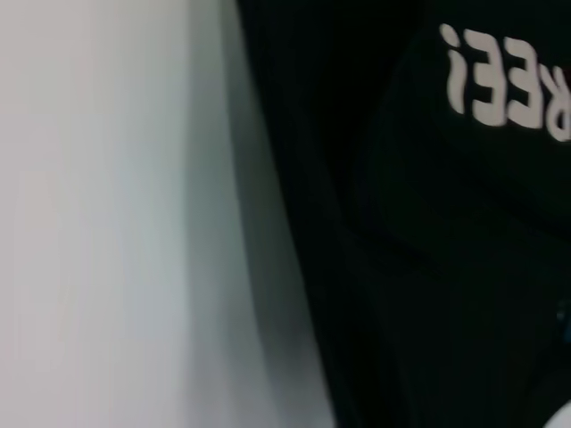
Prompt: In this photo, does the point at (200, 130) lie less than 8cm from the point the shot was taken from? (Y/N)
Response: N

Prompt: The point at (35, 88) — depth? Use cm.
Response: 16.7cm

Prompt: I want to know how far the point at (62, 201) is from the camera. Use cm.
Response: 17.0cm

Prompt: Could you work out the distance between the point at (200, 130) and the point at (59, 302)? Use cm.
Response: 7.7cm

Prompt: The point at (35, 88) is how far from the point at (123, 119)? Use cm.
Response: 2.8cm

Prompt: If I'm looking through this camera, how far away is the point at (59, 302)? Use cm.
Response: 16.7cm

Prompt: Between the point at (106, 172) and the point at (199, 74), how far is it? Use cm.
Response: 5.2cm

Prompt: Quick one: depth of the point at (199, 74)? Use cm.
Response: 20.2cm

